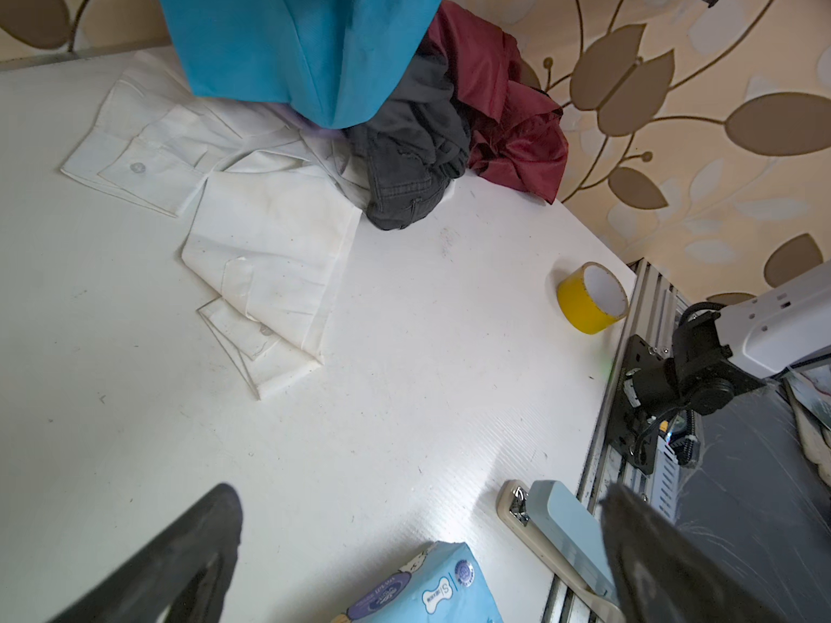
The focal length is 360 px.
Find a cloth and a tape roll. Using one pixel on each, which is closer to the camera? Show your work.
Cloth: at (519, 144), depth ≈ 59.2 cm
Tape roll: at (592, 295), depth ≈ 50.7 cm
Comparison: 50.7 < 59.2
Answer: tape roll
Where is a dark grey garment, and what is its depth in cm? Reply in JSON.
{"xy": [411, 144], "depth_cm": 43.8}
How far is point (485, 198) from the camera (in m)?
0.58
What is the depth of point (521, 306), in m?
0.50
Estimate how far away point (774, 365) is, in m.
0.36
